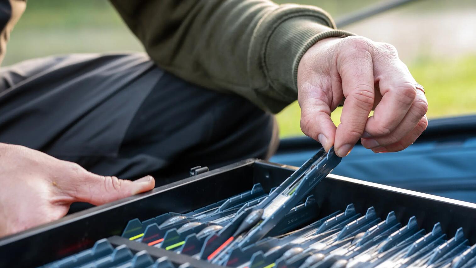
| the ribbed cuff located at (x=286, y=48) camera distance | 70.6 centimetres |
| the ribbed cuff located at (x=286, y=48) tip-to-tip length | 9.0 centimetres |
